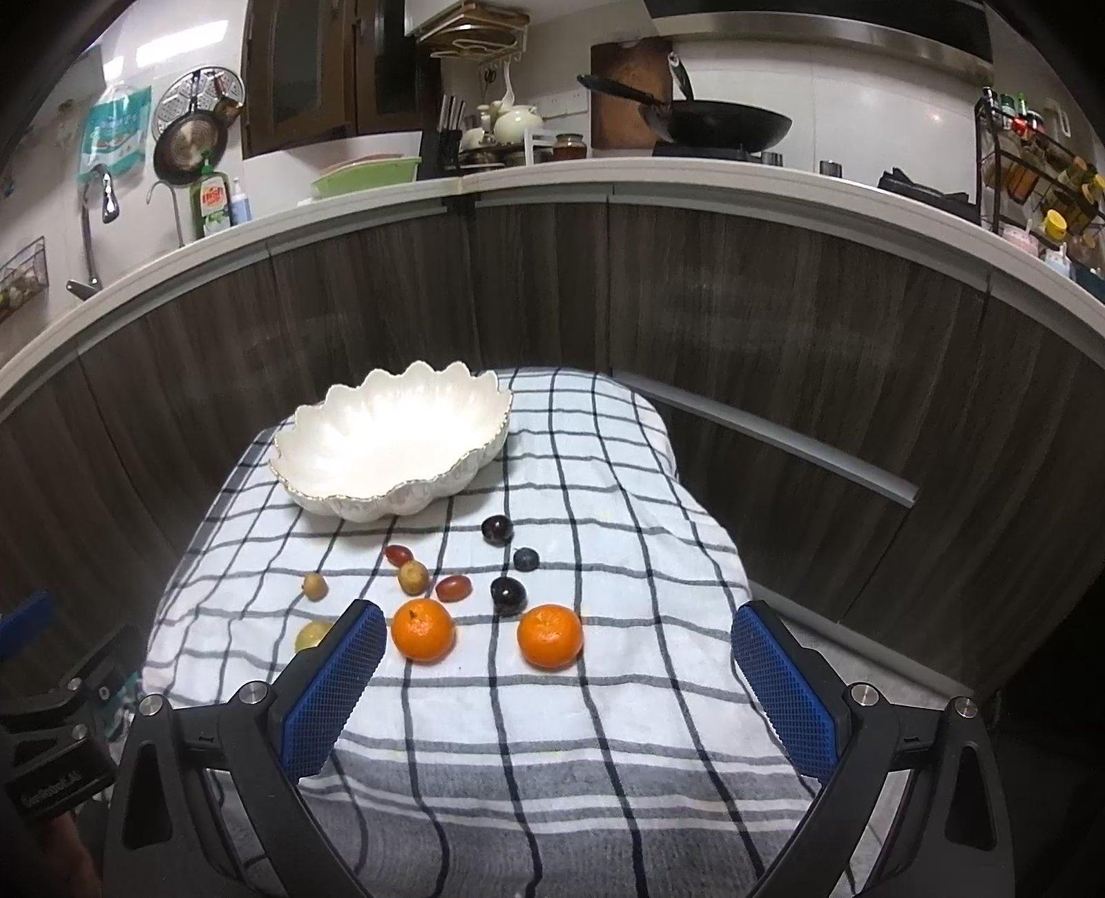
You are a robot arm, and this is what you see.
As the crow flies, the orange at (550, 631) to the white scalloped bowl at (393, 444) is 344 millimeters.
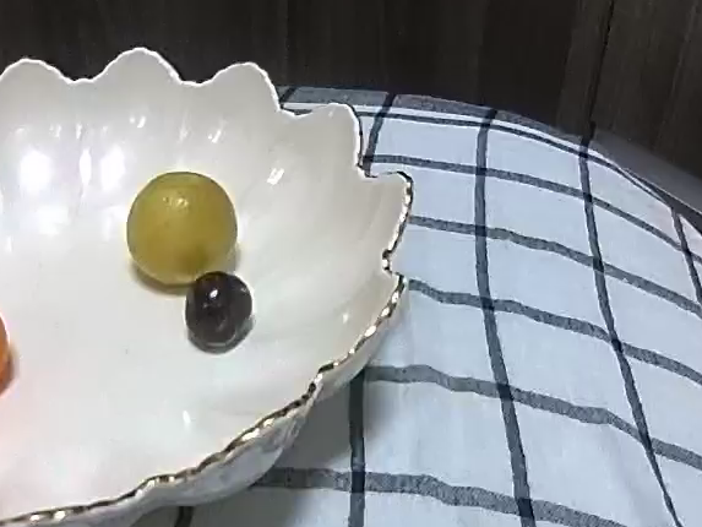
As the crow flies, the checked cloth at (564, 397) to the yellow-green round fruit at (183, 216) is 166 millimeters.
